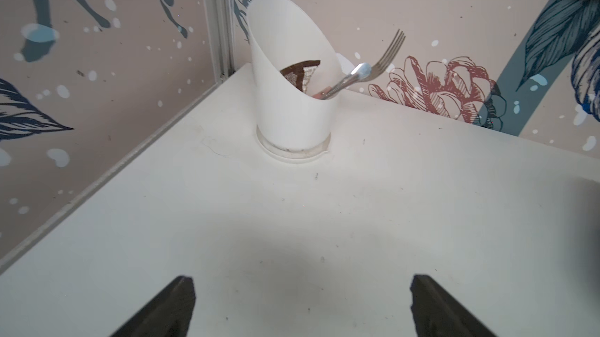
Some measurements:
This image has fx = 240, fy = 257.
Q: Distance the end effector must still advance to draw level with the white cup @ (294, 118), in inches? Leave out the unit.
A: 8.3
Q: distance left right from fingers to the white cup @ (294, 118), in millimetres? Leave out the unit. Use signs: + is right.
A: -11
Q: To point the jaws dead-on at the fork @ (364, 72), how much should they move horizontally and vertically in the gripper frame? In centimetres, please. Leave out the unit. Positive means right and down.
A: [+7.5, -3.7]
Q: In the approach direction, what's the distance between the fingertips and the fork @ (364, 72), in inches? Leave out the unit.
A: 9.3
